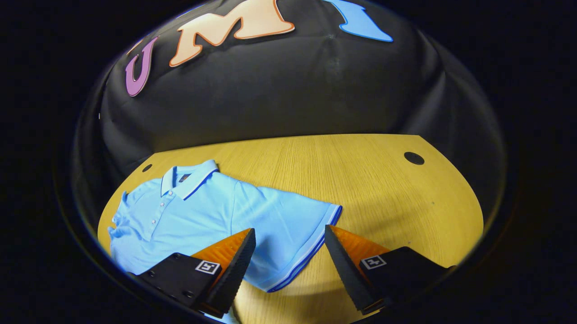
the shirt located at column 203, row 216 or the table located at column 370, row 180 nearer to camera
Answer:
The shirt
Which is nearer in depth, the surface at column 199, row 227 or the surface at column 233, row 246?
Answer:
The surface at column 233, row 246
Compare the depth of the surface at column 345, row 236 and the surface at column 179, row 90. Which is farther?
Answer:
The surface at column 179, row 90
